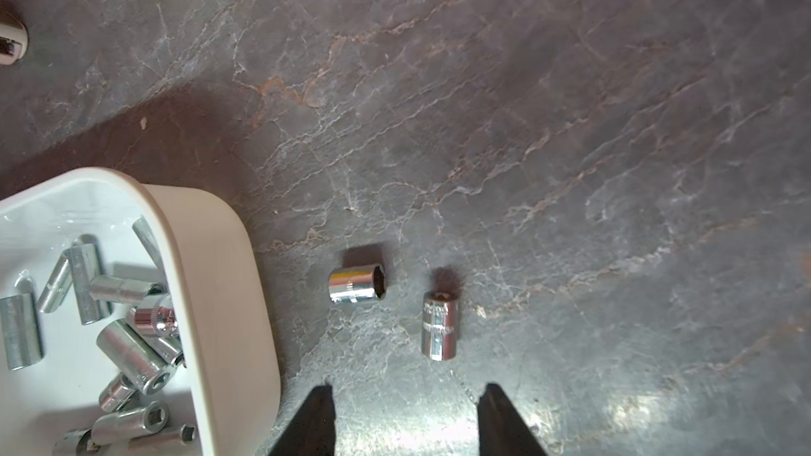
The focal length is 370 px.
tool tip to the long slim socket at [142, 420] along axis ... 7.9 centimetres
the long slim socket at [142, 420] lateral offset from jaws ... 15.6 centimetres to the left
